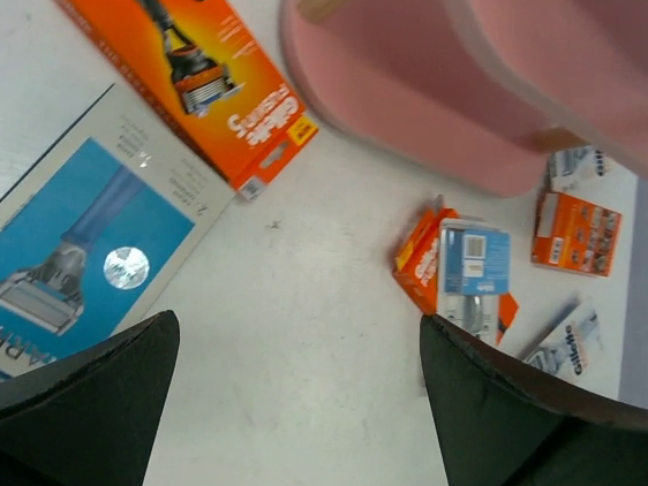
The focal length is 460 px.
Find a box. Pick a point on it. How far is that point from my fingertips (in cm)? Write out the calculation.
Where the fingertips would meet: at (300, 321), depth ≈ 14.9 cm
Box: at (575, 235), depth ≈ 62.7 cm
Forward = object depth − fingertip depth = 62.7 − 14.9 = 47.8 cm
Right of the fingertips ≈ 36.8 cm
Down from the fingertips ≈ -6.4 cm
Straight-line distance = √(forward² + right² + down²) = √(47.8² + 36.8² + (-6.4)²) = 60.7 cm
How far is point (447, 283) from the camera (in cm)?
48.6
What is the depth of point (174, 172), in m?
0.325
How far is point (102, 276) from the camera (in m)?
0.301
